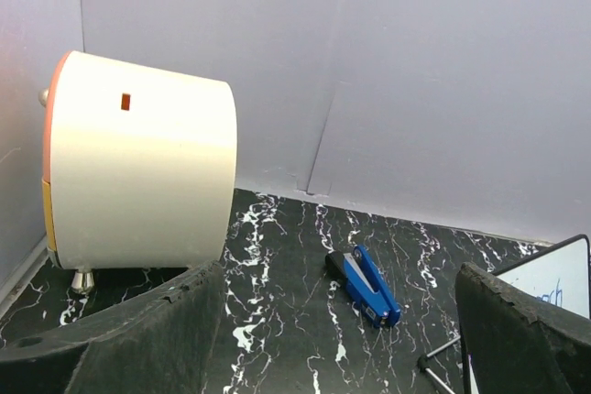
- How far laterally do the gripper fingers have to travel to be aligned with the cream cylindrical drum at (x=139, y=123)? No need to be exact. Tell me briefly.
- 196 mm to the left.
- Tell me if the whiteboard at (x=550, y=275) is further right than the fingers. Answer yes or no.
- yes
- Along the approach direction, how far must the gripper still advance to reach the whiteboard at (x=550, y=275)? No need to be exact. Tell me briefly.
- 178 mm ahead.
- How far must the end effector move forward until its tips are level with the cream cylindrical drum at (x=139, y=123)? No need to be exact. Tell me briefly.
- The cream cylindrical drum at (x=139, y=123): 236 mm.
